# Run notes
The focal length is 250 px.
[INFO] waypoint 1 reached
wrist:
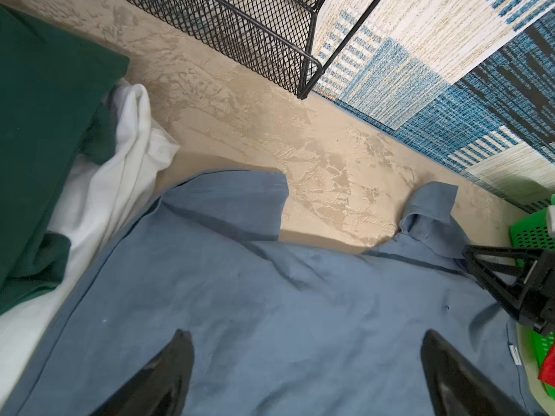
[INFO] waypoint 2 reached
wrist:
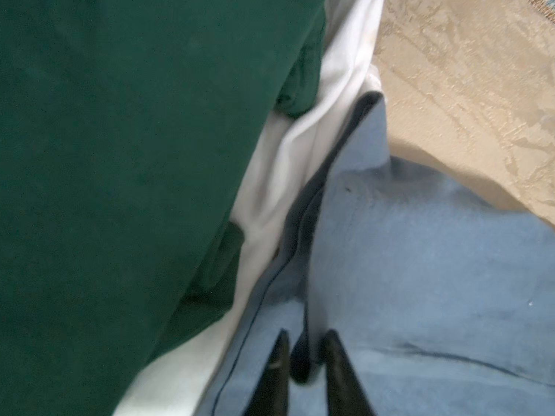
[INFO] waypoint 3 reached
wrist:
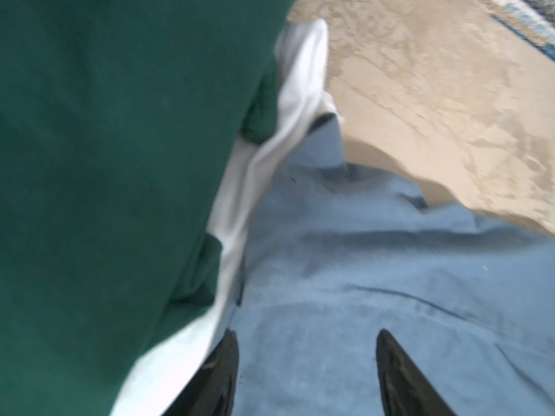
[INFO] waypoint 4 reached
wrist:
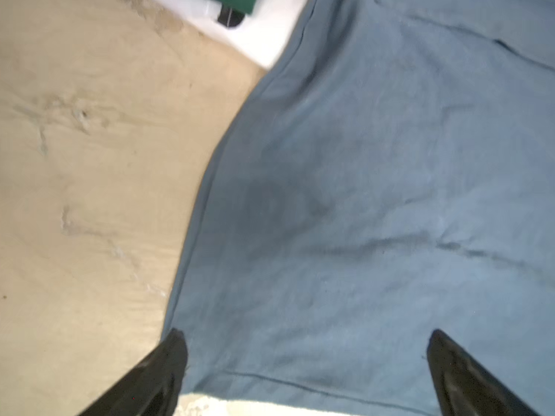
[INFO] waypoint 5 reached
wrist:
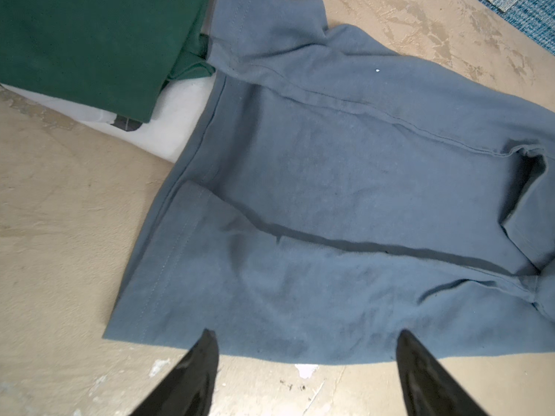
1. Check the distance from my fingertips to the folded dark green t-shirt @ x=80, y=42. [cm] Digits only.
19.1
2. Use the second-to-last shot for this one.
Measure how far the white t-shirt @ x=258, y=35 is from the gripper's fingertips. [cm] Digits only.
17.4
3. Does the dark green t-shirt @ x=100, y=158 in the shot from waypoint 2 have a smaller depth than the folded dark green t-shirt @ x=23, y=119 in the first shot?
yes
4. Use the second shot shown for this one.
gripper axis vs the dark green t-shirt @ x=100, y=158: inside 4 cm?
no
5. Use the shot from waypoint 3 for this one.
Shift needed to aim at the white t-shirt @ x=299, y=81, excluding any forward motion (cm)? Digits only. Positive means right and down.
(-0.2, -8.1)
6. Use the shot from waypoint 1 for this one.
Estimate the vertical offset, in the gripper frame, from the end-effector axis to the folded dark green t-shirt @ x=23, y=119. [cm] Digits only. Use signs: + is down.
-6.0
